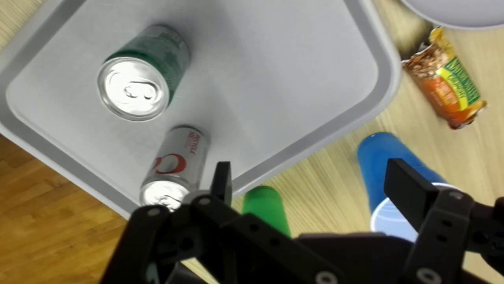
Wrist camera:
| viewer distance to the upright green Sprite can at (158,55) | 22.5 cm. |
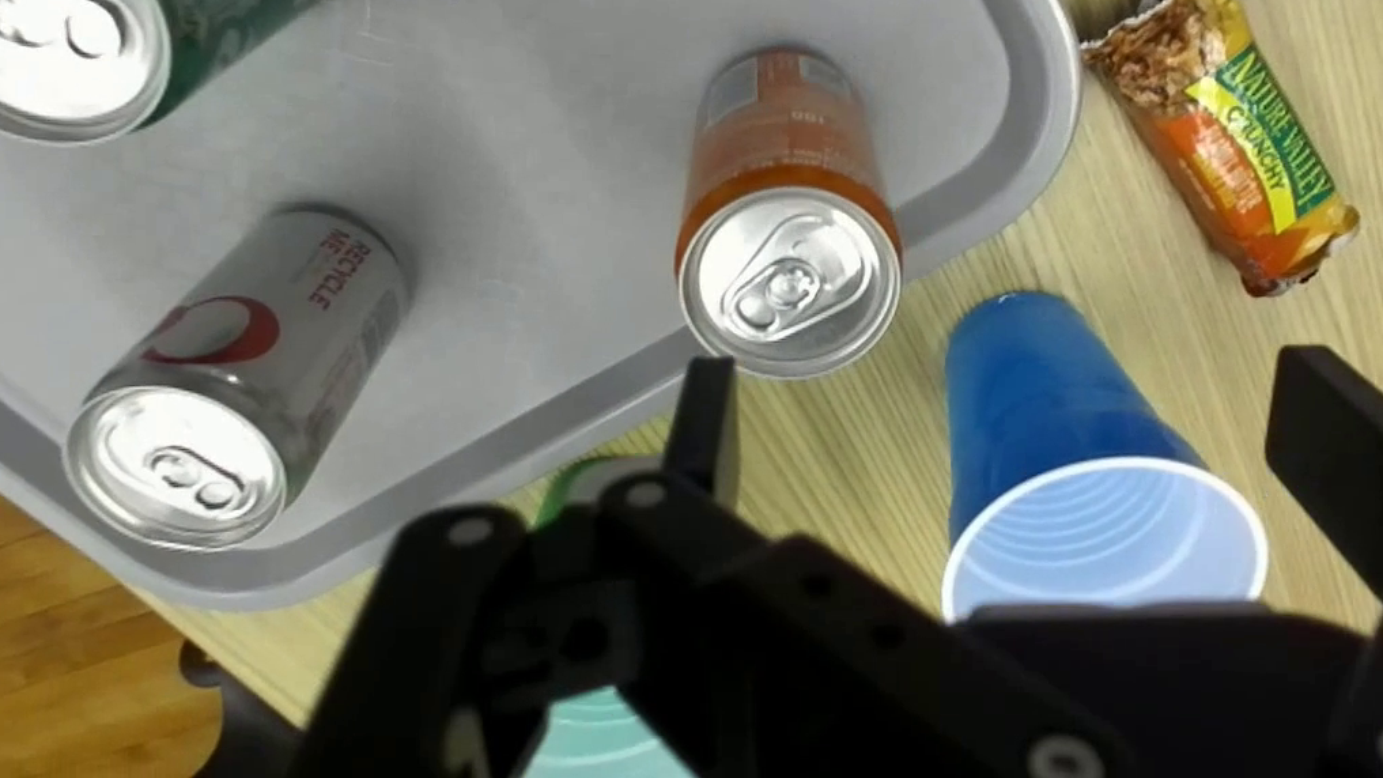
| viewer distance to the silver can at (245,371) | 25.9 cm. |
